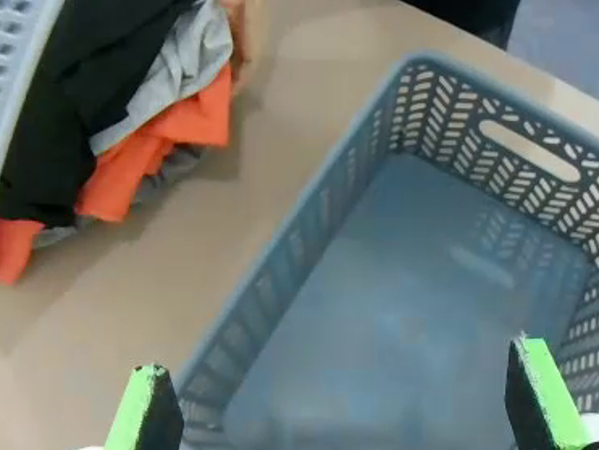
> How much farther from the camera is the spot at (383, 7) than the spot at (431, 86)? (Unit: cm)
15.4 centimeters
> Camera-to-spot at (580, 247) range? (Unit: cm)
45.2 centimeters
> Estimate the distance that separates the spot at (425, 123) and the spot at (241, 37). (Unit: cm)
16.1 centimeters
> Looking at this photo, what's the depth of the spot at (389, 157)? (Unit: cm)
48.9 centimeters
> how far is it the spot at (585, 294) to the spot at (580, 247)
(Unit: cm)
4.2 centimeters
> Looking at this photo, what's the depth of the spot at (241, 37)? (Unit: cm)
45.3 centimeters
